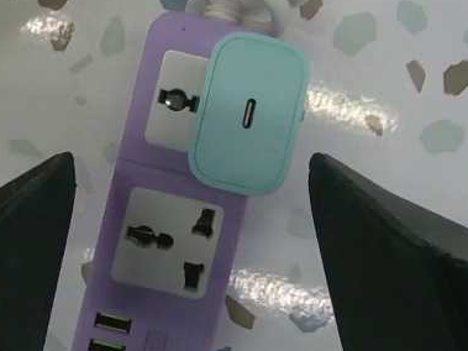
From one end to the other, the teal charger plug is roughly 4.2 cm.
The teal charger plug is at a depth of 13.0 cm.
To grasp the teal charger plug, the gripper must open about 2.7 cm.
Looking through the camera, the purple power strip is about 15.7 cm away.
